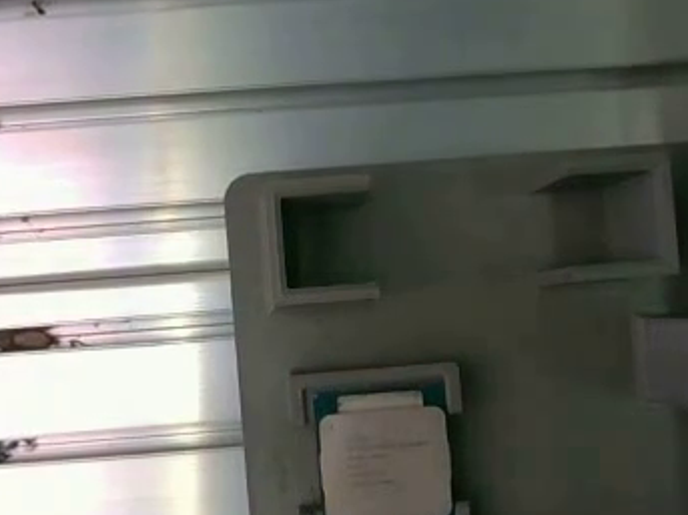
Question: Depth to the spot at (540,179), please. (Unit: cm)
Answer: 27.6

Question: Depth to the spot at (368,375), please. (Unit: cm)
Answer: 26.7

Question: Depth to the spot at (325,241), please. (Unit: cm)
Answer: 27.9

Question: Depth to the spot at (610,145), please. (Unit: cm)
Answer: 29.3

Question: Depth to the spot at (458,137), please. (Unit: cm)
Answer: 28.9

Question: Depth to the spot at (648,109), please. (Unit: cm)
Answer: 29.5

